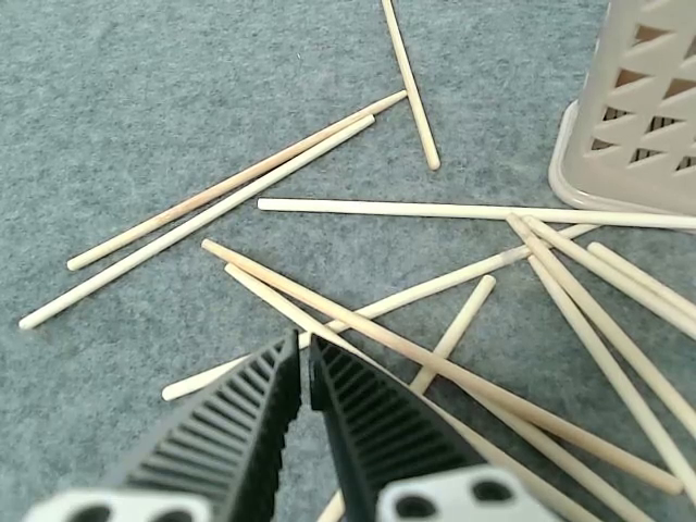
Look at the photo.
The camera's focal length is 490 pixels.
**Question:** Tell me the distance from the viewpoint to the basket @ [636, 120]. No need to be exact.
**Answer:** 0.16 metres.

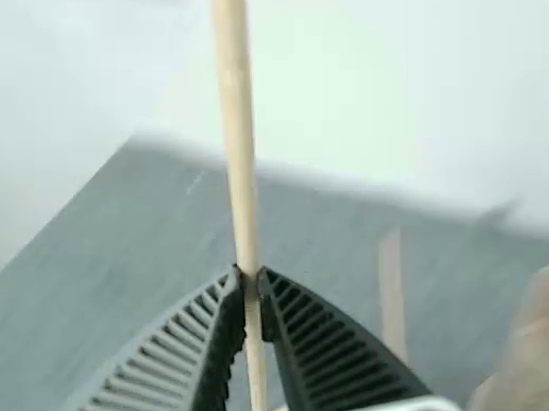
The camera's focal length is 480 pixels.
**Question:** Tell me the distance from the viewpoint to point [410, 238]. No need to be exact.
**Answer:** 0.50 metres.

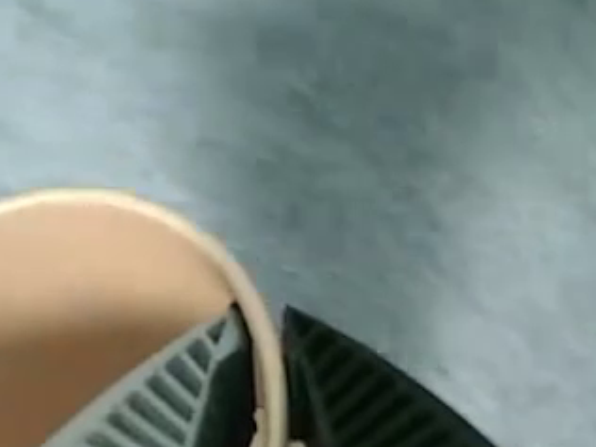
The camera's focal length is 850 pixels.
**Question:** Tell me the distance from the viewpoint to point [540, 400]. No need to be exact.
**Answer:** 0.21 metres.

